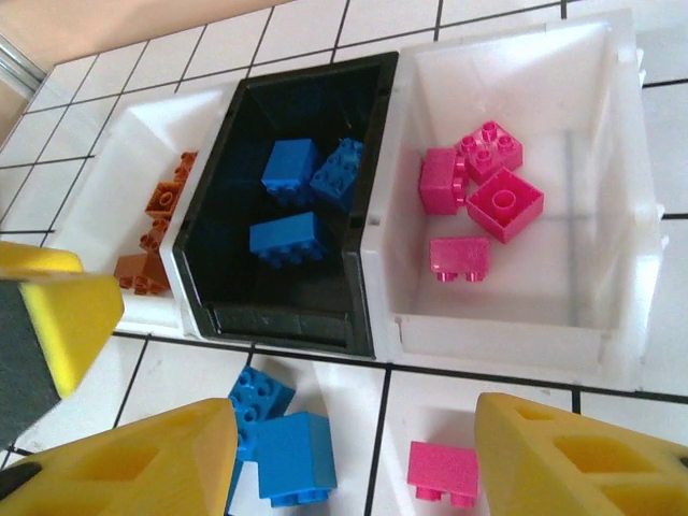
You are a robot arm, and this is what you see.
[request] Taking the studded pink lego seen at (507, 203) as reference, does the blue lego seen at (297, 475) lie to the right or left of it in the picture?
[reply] left
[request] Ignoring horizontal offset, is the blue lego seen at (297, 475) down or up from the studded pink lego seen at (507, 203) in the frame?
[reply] down
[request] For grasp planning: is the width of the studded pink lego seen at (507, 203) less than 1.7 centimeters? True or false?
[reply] false
